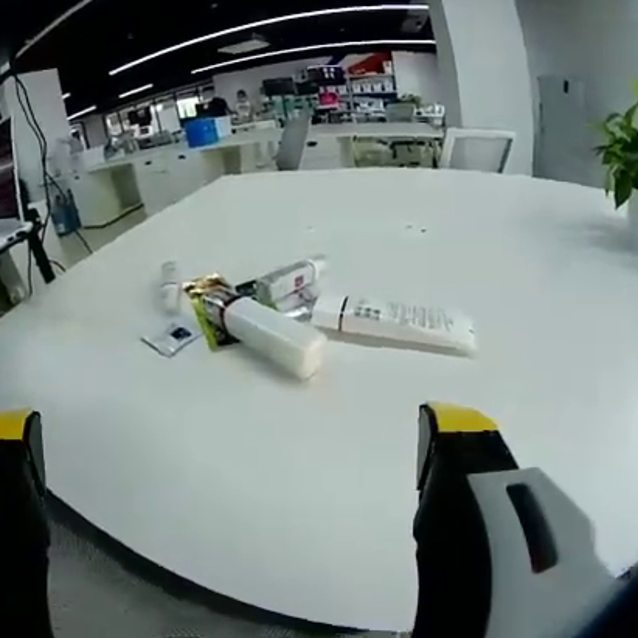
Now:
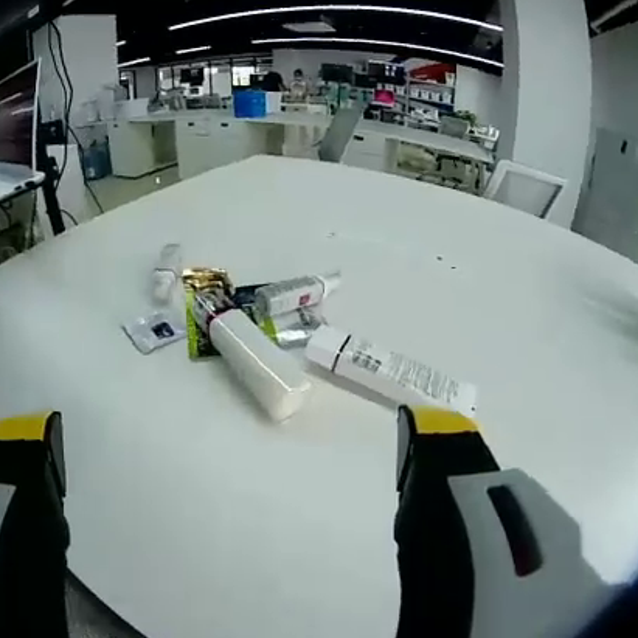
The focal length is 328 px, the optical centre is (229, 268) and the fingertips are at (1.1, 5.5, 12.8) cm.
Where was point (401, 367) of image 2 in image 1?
[398, 311]
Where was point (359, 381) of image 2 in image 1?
[365, 332]
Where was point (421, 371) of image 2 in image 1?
[417, 311]
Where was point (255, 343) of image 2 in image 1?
[269, 320]
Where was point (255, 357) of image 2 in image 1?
[272, 332]
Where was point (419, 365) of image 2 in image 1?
[415, 306]
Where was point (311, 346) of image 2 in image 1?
[316, 314]
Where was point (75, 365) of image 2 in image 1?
[105, 380]
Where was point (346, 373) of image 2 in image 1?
[352, 328]
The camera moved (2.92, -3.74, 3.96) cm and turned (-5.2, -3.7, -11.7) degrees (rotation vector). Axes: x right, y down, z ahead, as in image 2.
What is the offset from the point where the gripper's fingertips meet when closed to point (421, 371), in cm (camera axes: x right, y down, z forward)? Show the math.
Same point in image 1: (417, 311)
Lens distortion: too large to triangulate
Depth ≈ 26.0 cm
Right of the camera ≈ 18.1 cm
Down from the camera ≈ 9.7 cm
Offset = (right, down, depth) − fingertips = (18.1, 9.7, 26.0) − (1.1, 5.5, 12.8) = (17.0, 4.2, 13.2) cm
Would closing now pinch that exact spot? no
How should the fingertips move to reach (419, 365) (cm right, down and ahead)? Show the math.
Same point in image 1: (415, 306)
Lens distortion: too large to triangulate
Depth ≈ 26.6 cm
Right of the camera ≈ 18.2 cm
Down from the camera ≈ 9.3 cm
Offset = (right, down, depth) − fingertips = (18.2, 9.3, 26.6) − (1.1, 5.5, 12.8) = (17.1, 3.8, 13.8) cm
Would closing now pinch that exact spot? no
